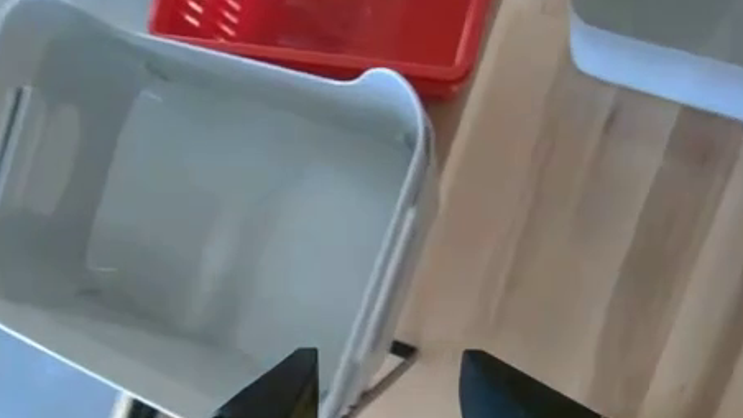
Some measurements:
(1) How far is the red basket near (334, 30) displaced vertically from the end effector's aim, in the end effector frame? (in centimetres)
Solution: Up: 8.7 centimeters
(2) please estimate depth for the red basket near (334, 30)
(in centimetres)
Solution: 29.9 centimeters
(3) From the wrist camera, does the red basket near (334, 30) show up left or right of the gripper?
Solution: Left
